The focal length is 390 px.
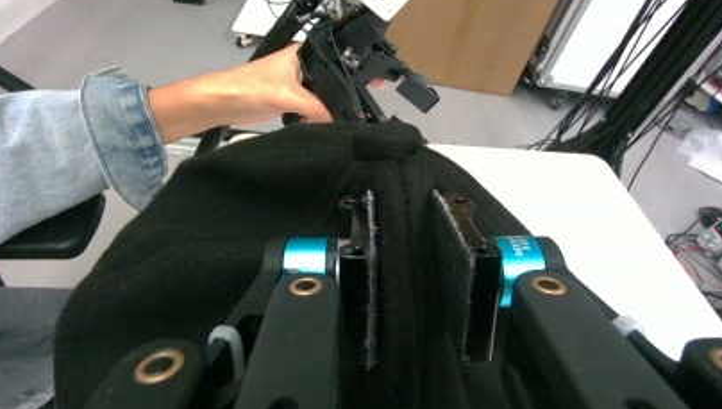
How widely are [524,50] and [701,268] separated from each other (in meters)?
1.13

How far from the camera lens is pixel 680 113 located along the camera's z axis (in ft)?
7.42

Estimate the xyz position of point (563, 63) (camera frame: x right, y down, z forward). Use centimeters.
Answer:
(94.3, -65.6, 178.8)

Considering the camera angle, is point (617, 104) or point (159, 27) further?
point (159, 27)

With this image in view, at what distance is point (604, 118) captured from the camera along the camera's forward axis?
130.3 centimetres

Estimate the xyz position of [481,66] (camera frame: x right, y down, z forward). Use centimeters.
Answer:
(56.7, -64.7, 181.6)

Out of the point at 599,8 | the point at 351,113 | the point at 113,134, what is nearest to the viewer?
the point at 351,113

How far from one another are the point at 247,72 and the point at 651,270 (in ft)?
1.69

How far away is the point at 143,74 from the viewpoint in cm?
185.1

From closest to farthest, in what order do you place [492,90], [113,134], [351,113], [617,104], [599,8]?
[351,113] → [113,134] → [617,104] → [599,8] → [492,90]

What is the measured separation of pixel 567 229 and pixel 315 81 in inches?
14.79

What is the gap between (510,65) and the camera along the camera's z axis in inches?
71.28

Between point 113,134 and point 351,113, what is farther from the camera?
point 113,134

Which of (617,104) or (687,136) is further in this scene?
(687,136)

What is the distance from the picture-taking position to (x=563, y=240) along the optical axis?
481 millimetres

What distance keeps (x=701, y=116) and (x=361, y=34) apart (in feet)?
9.26

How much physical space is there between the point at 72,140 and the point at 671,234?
1932mm

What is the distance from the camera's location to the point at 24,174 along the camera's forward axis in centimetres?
33.9

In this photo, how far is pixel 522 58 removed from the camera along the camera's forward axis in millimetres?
1780

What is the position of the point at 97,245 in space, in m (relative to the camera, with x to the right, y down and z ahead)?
(-0.866, 0.135, 1.266)

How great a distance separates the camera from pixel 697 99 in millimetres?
2347

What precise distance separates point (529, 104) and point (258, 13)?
160.0 cm

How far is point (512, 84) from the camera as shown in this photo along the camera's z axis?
1900 mm
